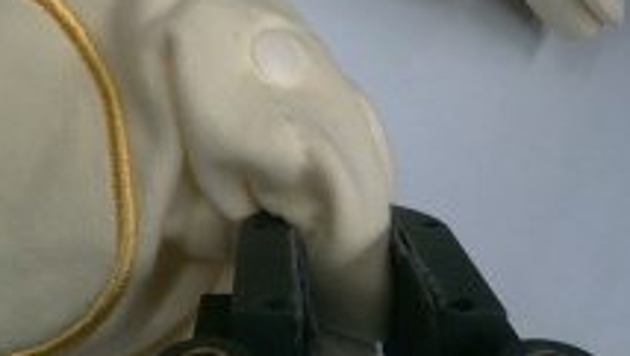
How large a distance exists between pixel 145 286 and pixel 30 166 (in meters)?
0.03

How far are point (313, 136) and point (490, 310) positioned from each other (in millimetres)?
37

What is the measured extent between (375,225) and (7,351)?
0.204ft

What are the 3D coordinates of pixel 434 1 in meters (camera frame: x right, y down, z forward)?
(0.040, -0.059, 0.222)

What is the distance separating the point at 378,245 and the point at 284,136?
0.073 ft

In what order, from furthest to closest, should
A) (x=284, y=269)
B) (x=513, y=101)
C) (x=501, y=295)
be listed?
(x=513, y=101) → (x=501, y=295) → (x=284, y=269)

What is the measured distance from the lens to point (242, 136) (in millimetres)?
96

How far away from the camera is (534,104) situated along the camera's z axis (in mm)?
225

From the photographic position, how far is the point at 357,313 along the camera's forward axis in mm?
100

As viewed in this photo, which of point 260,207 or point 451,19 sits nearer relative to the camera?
point 260,207

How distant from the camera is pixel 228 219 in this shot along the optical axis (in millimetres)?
107

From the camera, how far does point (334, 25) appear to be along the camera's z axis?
0.20 metres

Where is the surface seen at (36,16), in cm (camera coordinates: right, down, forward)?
(-4.3, -2.5, 9.7)

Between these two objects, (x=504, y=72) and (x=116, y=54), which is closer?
(x=116, y=54)

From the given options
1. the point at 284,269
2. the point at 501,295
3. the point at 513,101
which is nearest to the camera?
the point at 284,269

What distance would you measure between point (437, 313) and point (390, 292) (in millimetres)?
22

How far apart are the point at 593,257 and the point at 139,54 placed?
0.17 metres

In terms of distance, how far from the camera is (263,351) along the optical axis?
74 millimetres

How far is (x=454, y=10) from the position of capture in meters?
0.22

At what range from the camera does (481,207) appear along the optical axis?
201mm

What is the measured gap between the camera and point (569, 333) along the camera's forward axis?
7.82 inches

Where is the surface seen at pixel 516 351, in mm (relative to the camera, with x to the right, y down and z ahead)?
(22, 19, 71)

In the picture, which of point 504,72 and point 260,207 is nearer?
point 260,207
